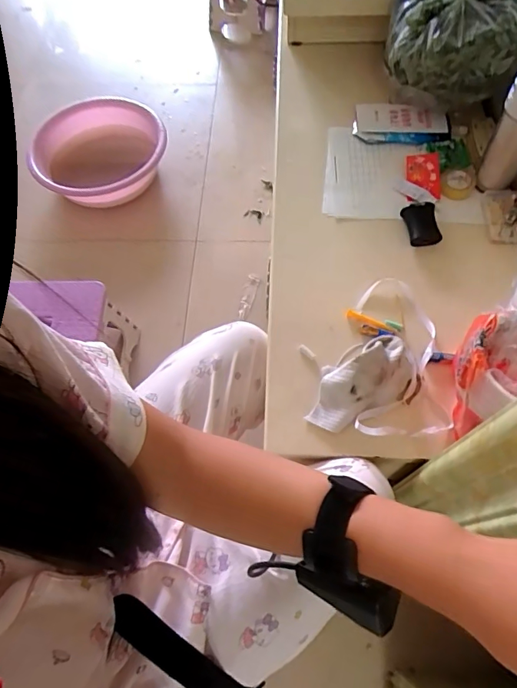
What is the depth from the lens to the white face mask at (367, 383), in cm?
61.2
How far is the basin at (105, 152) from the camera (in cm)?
120.9
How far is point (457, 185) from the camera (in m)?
0.760
